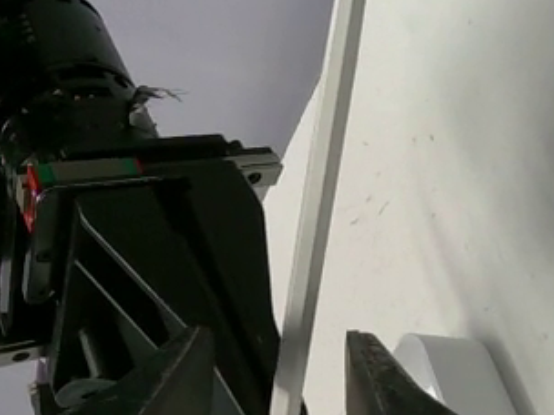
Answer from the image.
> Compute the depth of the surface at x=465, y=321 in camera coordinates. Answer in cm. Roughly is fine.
40 cm.
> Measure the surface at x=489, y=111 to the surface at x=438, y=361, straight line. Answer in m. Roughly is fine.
0.15 m.
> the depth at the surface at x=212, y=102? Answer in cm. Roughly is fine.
74 cm.
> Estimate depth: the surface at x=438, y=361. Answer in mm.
351 mm.
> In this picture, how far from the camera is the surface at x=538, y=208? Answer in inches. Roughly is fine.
14 in.
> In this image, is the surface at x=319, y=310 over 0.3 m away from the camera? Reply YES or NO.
YES.
